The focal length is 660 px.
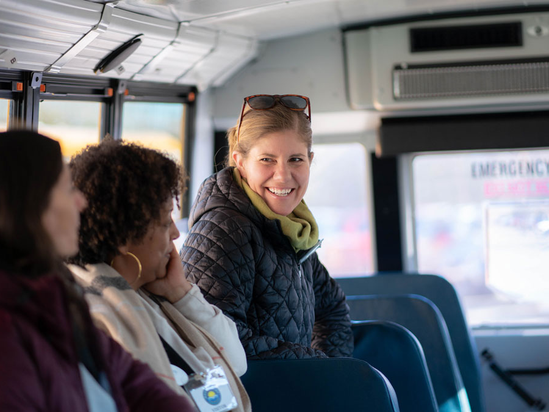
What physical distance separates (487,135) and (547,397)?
5.66ft

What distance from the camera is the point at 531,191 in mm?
4402

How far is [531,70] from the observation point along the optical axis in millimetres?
3969

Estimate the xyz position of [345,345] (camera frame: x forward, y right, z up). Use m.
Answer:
(2.73, 0.29, -0.57)

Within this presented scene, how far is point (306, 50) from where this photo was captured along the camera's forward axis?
423cm

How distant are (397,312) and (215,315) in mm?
1903

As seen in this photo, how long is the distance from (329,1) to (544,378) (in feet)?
9.09

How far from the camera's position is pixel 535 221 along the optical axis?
439cm

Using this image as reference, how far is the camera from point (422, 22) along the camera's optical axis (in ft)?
13.4

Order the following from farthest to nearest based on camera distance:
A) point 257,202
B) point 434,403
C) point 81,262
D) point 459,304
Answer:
point 459,304
point 434,403
point 257,202
point 81,262

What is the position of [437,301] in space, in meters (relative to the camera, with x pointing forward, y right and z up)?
(3.90, 0.95, -0.56)

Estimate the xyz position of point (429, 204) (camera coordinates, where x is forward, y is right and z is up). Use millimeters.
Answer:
(4495, 1044, 8)

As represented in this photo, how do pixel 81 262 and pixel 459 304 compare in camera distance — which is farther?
pixel 459 304

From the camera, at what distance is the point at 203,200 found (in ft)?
7.46

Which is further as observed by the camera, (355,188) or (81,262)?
(355,188)

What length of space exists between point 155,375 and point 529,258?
354cm

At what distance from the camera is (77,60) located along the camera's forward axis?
2.79m

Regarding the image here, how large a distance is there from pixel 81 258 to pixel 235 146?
101cm

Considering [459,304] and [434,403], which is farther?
[459,304]

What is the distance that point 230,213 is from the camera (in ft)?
7.18

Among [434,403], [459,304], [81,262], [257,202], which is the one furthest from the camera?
[459,304]

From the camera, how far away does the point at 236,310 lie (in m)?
2.04

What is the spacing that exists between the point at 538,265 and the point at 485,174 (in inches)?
26.9
